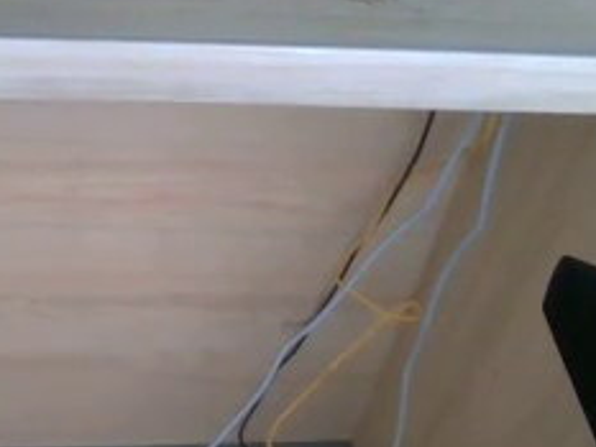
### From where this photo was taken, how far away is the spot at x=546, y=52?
24.6 cm.

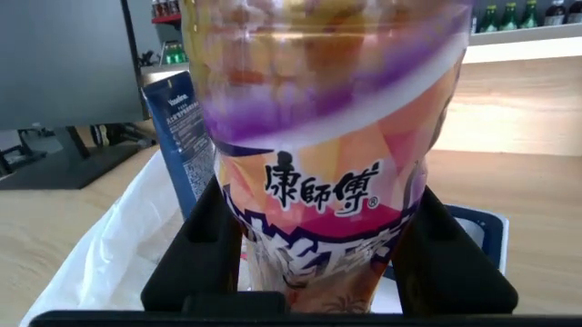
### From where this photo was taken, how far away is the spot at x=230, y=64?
5.9 cm.

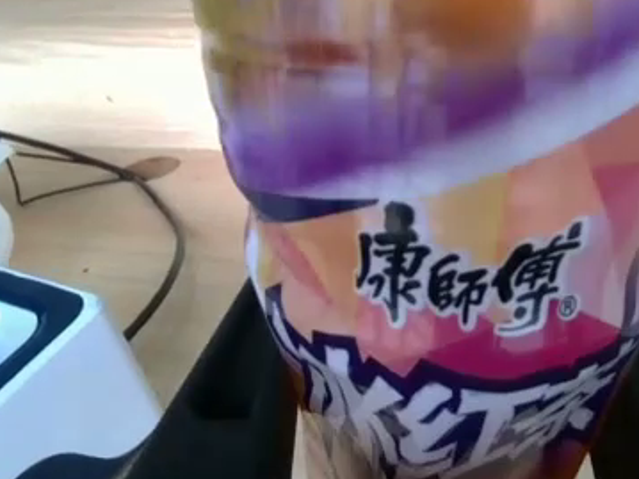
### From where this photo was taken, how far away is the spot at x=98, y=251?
38.9 cm.

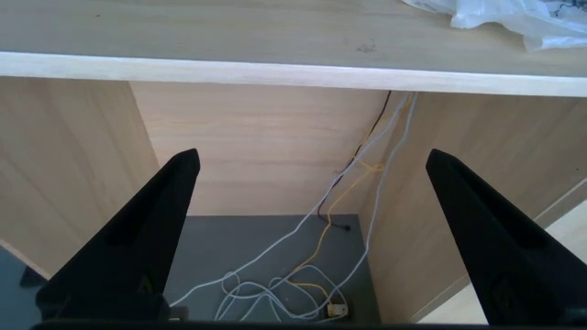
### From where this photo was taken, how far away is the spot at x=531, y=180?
45.6 cm.

